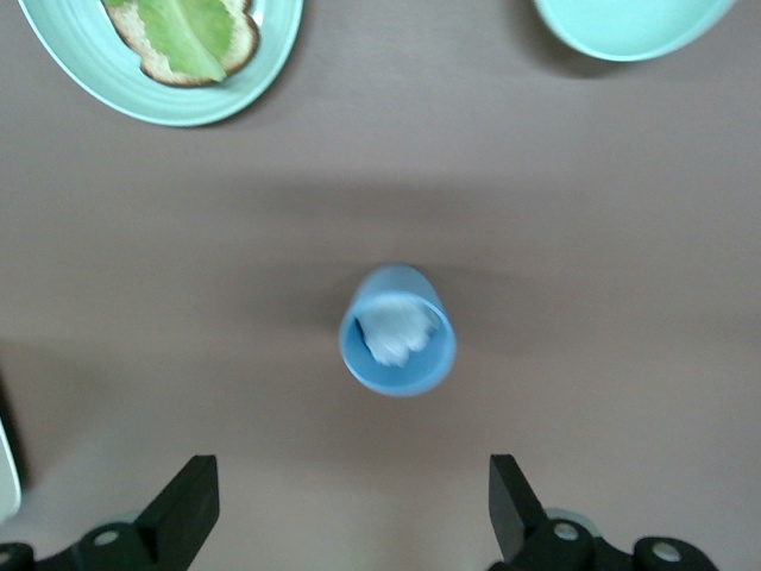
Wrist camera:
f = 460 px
<question>If we only count the gripper's forward direction, how far is the light-blue cup at x=395, y=280 from the fingertips in metres? Format: JSON</question>
<answer>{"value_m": 0.192}</answer>
<question>If we only count the gripper's forward direction, how far is the green plate at x=75, y=30 from the fingertips in metres? Format: JSON</question>
<answer>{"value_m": 0.190}</answer>
<question>what correction lines the end effector up with the light-blue cup at x=395, y=280? horizontal and vertical
(Unit: metres) Format: JSON Count right and down as positive.</question>
<answer>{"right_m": 0.018, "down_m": -0.054}</answer>
<question>Report the horizontal and vertical correction that brings the gripper in line with the green plate at x=75, y=30. (Unit: metres) Format: JSON Positive means right and down.</question>
<answer>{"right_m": -0.215, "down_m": -0.236}</answer>
